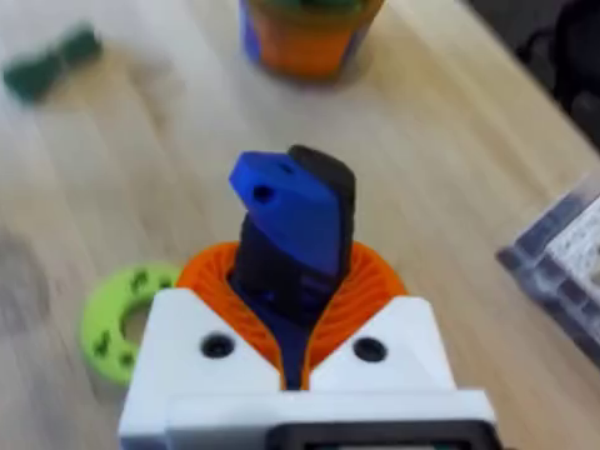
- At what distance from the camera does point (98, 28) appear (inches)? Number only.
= 17.2
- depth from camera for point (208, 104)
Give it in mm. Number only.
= 425
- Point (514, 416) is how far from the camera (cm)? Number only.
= 36.1
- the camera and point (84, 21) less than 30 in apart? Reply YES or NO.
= YES
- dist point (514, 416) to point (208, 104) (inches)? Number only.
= 14.5
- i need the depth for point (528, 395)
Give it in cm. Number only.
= 36.9
